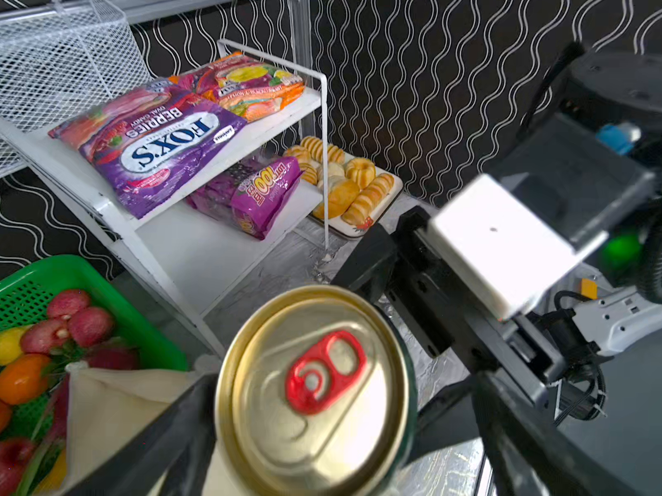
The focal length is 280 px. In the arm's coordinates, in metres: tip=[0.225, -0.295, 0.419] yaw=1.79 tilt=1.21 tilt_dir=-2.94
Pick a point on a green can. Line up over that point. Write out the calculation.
Green can: pixel (317, 387)
Where the gripper would land: (348, 392)
Error right in the image: about -0.010 m
Error up in the image: about -0.003 m
Image right, in the arm's axes = (cos(yaw), sin(yaw)) = (cos(1.79), sin(1.79)) = (-0.217, 0.976)
Image up, in the arm's axes = (-sin(yaw), cos(yaw)) = (-0.976, -0.217)
Move = error right * image right + error up * image up = -0.010 * (-0.217, 0.976) + (-0.003) * (-0.976, -0.217) = (0.005, -0.009) m
New position = tip + move = (0.225, -0.295) + (0.005, -0.009) = (0.230, -0.304) m
Distance to move = sqrt(0.005^2 + (-0.009)^2) = 0.010 m
Already lined up (within 0.02 m)? 0.010 < 0.02, so yes
